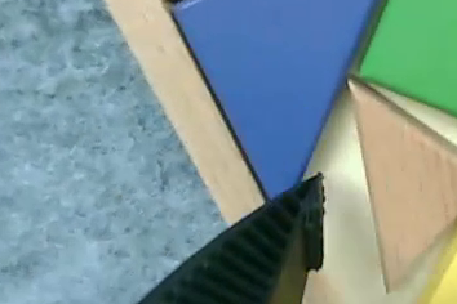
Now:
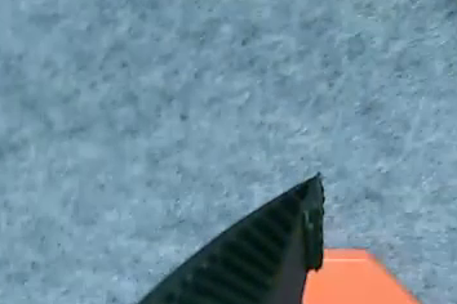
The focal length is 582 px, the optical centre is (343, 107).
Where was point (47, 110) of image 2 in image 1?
out of view
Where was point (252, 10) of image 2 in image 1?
out of view
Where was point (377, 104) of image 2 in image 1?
out of view
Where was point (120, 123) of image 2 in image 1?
out of view
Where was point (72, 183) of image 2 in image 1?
out of view
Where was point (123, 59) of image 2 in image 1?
out of view
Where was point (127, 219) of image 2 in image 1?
out of view
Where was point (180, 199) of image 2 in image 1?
out of view
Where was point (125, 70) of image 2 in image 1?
out of view
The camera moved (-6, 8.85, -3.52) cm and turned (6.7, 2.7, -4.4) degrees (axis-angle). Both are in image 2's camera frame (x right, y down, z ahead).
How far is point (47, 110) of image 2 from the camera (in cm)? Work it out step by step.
Same point in image 1: out of view, so can't triangulate
Depth by eye ≈ 17.5 cm
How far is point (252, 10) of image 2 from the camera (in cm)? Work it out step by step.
Same point in image 1: out of view, so can't triangulate
Depth by eye ≈ 16.9 cm
